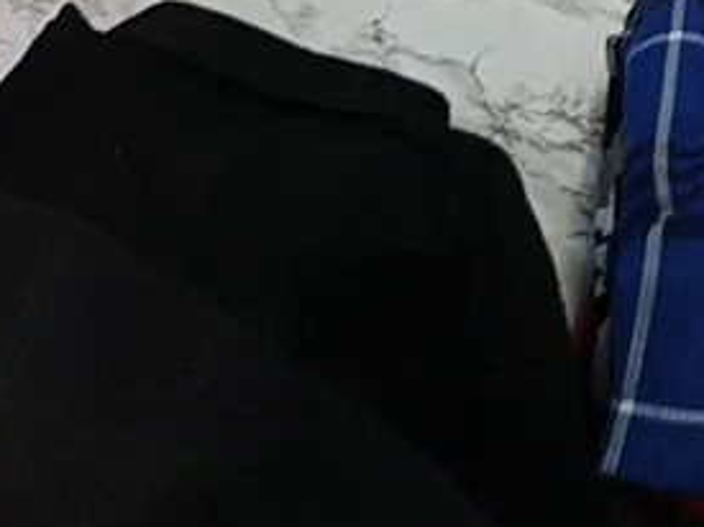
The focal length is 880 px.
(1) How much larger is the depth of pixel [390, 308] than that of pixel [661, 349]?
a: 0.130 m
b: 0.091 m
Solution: a
